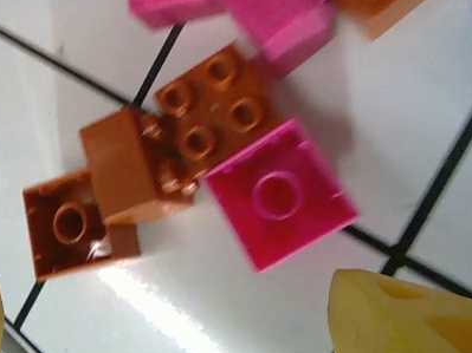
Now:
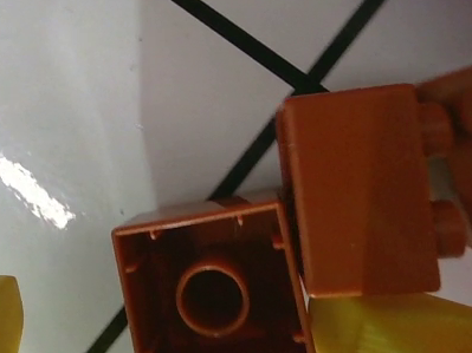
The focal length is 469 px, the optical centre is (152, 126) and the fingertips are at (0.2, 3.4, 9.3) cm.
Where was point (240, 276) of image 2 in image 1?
[82, 210]
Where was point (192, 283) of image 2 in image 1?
[60, 216]
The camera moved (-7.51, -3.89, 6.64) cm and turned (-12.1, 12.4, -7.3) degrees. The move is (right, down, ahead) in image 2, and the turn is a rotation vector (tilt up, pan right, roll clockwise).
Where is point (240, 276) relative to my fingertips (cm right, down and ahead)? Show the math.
Match in image 1: (82, 210)
Lens distortion: small
Without the rotation = (82, 210) rotated by (12.1, -12.4, 7.3) degrees = (-30, 95)
Disparity in x = -30 - 240 = -270 px
Pixels from centre = -30 - 152 = -182 px
Depth = (focal length · move right - pixels from centre · move ahead) / disparity = (469 · (-7.51) - (-182) · 6.64) / (-270) = (-3522.19 - (-1208.48)) / (-270) = -2313.71 / (-270) = 8.6 cm
Right of the camera = (x - centre x) · depth / focal length = (240 - 152) · 8.6 / 469 = 1.6 cm
Down from the camera = (y - centre y) · depth / focal length = (276 - 126) · 8.6 / 469 = 2.8 cm
From the fingertips = (right, down, depth) - fingertips = (1.6, 2.8, 8.6) - (0.2, 3.4, 9.3) = (1.4, -0.6, -0.7) cm
Between the fingers? yes
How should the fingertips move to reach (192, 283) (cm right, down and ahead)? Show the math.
Match in image 1: (60, 216)
Lens distortion: small
Without the rotation = (60, 216) rotated by (12.1, -12.4, 7.3) degrees = (-55, 99)
Disparity in x = -55 - 192 = -247 px
Pixels from centre = -55 - 152 = -207 px
Depth = (focal length · move right - pixels from centre · move ahead) / disparity = (469 · (-7.51) - (-207) · 6.64) / (-247) = (-3522.19 - (-1374.48)) / (-247) = -2147.71 / (-247) = 8.7 cm
Right of the camera = (x - centre x) · depth / focal length = (192 - 152) · 8.7 / 469 = 0.7 cm
Down from the camera = (y - centre y) · depth / focal length = (283 - 126) · 8.7 / 469 = 2.9 cm
From the fingertips = (right, down, depth) - fingertips = (0.7, 2.9, 8.7) - (0.2, 3.4, 9.3) = (0.5, -0.5, -0.6) cm
Between the fingers? yes
